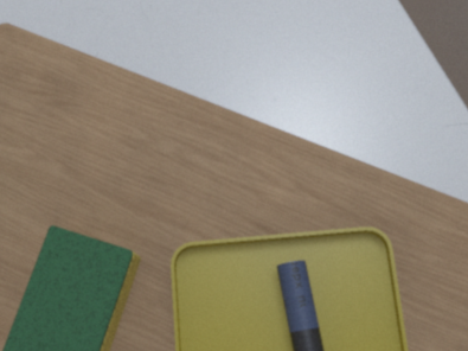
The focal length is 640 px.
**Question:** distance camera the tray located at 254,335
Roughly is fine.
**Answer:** 46 cm

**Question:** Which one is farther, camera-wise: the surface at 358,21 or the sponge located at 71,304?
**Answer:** the surface at 358,21

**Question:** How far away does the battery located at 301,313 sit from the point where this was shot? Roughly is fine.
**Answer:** 44 cm

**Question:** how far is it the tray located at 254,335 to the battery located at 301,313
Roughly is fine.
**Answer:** 4 cm

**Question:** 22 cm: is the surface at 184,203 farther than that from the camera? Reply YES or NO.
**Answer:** YES

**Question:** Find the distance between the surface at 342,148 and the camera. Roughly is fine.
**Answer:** 49 cm

